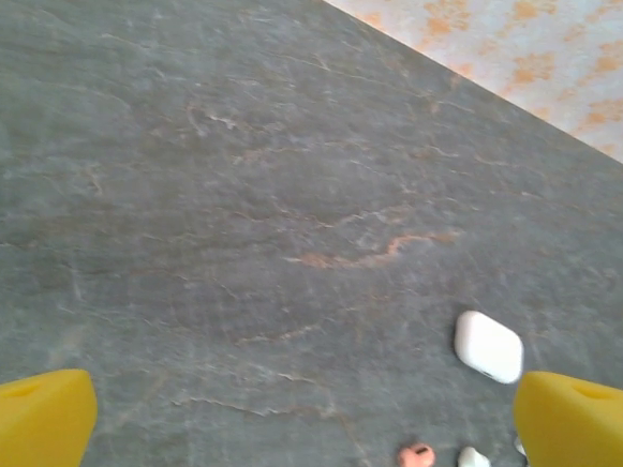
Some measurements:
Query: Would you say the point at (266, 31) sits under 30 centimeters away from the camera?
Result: no
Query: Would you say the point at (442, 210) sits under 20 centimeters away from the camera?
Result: no
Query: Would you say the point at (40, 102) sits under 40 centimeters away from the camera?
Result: yes
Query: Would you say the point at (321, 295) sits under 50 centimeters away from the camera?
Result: yes
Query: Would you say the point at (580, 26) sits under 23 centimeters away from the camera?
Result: no
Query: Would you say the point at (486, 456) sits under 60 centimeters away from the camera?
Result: yes
